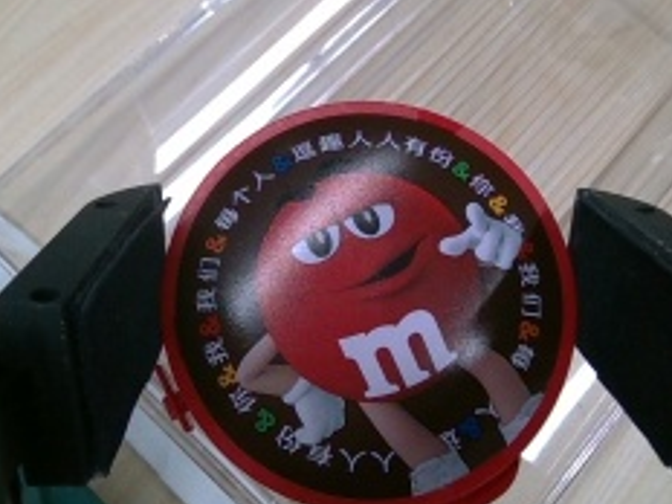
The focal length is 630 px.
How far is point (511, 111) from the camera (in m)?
0.26
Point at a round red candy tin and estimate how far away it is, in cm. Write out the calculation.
Location: (366, 288)
Edges: (166, 308), (574, 308)
Size in the image = 574 − 166 = 408 px
Physical size ≈ 6.0 cm
Distance from the camera = focal length × physical size ÷ size in the image = 630 × 6.0 ÷ 408 = 9.3 cm
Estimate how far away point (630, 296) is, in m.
0.09
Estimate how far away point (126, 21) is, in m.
0.27
